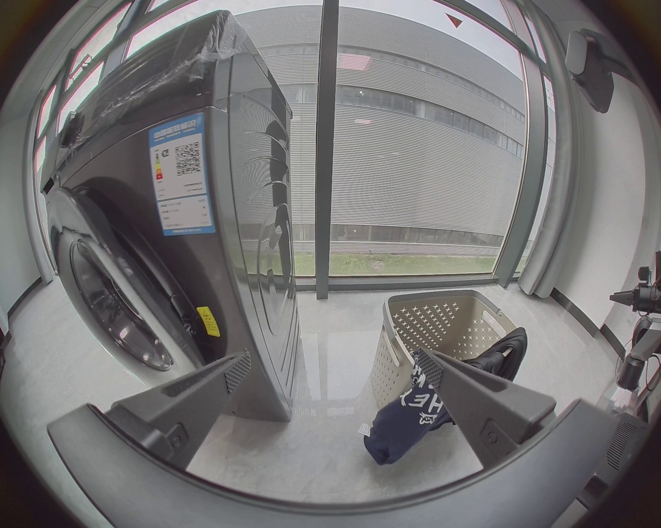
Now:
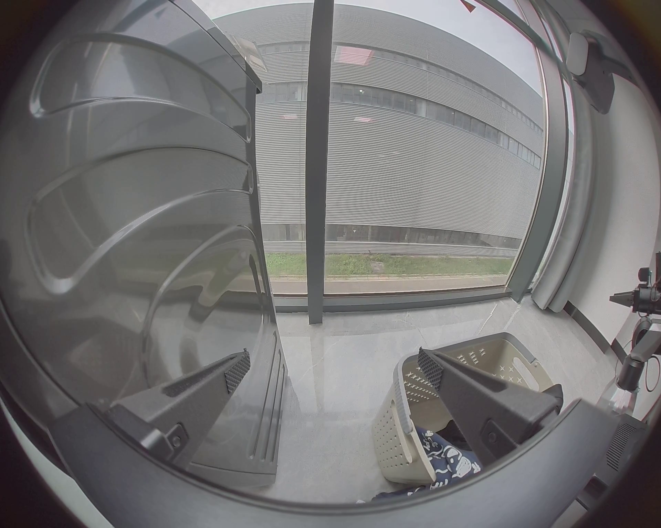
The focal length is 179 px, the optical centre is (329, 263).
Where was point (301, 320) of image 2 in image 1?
[309, 296]
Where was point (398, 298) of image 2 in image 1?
[392, 280]
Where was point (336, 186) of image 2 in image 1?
[338, 187]
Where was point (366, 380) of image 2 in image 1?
[365, 341]
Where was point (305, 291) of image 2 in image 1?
[313, 273]
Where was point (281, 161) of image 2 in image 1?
[296, 164]
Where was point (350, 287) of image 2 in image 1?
[351, 270]
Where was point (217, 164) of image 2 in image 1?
[277, 167]
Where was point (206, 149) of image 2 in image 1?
[274, 159]
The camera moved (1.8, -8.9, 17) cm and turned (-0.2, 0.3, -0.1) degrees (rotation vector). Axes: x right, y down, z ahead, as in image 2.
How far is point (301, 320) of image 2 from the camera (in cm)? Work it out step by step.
In image 1: (309, 296)
Lens distortion: small
Corrected for the turn = (309, 296) rotated by (0.2, -0.3, 0.1) degrees = (308, 295)
Shift in y = 295 - 320 = -25 px
Pixels from centre = 295 - 263 = 32 px
Depth = (focal length × move down - pixels from centre × move ahead) / shift = (179 × (-8.9) - 32 × 17) / (-25) = (-1593.1 - 544) / (-25) = -2137.1 / (-25) = 85.5 cm
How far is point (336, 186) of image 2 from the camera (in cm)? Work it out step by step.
In image 1: (338, 187)
Lens distortion: small
Corrected for the turn = (338, 187) rotated by (0.2, -0.3, 0.1) degrees = (337, 186)
Shift in x = 337 - 336 = 1 px, too small to triangulate
Depth ≈ 70.7 cm
